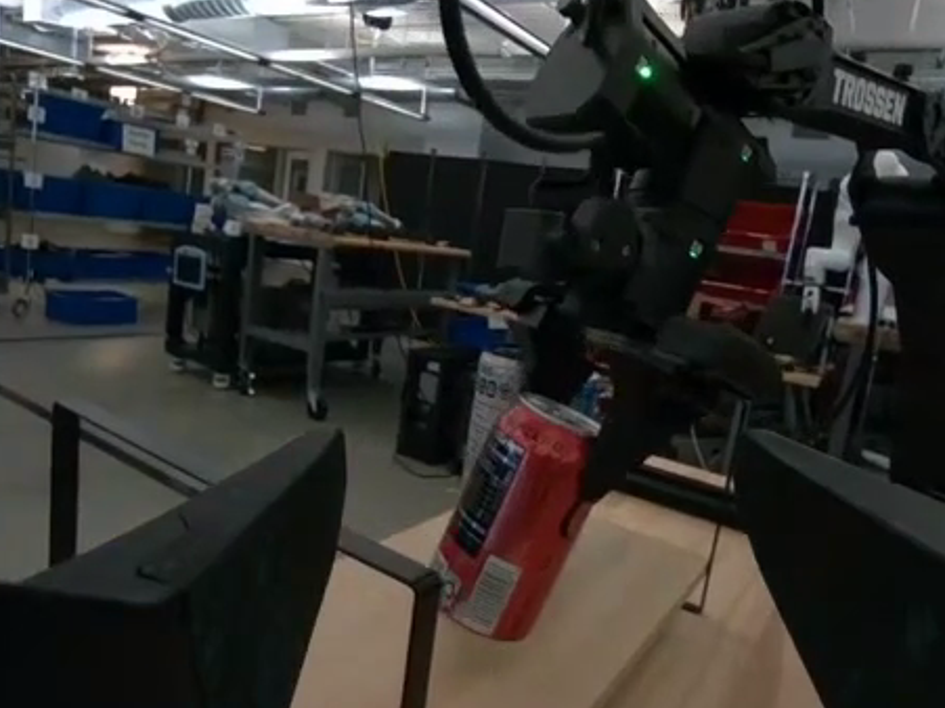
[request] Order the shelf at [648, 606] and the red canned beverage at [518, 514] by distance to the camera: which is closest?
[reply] The red canned beverage
